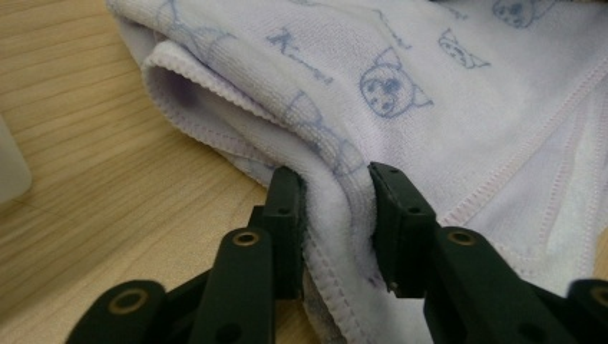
Input: need distance the point at (116, 116) to the point at (60, 96)
(Unit: meters)
Output: 0.022
Input: Does the point at (539, 70) or the point at (471, 159) sit farther from the camera?
Output: point at (539, 70)
Input: How far does the camera sit from the point at (504, 194), in meters?
Output: 0.107
Input: Am I right that the point at (486, 214) is closer to the camera than the point at (88, 78), or not? Return a boolean.
Output: True
Input: How far from the camera would you say the point at (60, 96) is, in meters?
Output: 0.116
Input: Compute the depth of the point at (116, 116) in camera coordinates. (Unit: meters)
Output: 0.117
